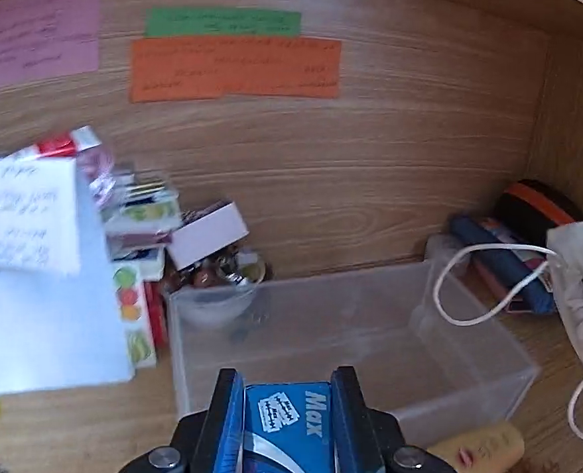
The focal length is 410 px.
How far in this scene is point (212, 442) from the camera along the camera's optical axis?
79mm

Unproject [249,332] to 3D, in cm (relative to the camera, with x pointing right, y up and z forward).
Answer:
(-3.8, -8.6, 36.1)

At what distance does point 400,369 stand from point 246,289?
6.26 inches

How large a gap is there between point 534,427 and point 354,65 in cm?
38.8

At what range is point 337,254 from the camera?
492 millimetres

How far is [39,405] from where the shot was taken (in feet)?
0.938

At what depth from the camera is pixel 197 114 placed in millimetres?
372

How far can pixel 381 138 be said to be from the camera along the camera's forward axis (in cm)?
45.0

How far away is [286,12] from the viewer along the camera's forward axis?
35.4 centimetres

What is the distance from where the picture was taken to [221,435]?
82 mm

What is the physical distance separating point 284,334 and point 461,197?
0.332 meters

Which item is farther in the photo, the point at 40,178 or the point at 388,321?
the point at 388,321

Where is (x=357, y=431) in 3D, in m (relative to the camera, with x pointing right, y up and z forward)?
(0.015, -0.043, 0.083)

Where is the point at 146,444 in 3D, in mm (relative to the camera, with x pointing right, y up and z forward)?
(-114, -159, 272)

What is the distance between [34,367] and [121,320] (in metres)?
0.096

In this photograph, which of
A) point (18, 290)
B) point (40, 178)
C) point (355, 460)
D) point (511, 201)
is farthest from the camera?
point (511, 201)

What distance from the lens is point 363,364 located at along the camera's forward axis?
0.356m

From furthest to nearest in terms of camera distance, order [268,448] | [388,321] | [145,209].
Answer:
[388,321]
[145,209]
[268,448]

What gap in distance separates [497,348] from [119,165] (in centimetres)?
37.8

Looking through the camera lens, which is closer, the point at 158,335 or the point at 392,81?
the point at 158,335

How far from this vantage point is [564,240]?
0.674ft

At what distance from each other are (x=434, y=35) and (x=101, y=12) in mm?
356

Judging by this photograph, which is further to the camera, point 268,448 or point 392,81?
point 392,81
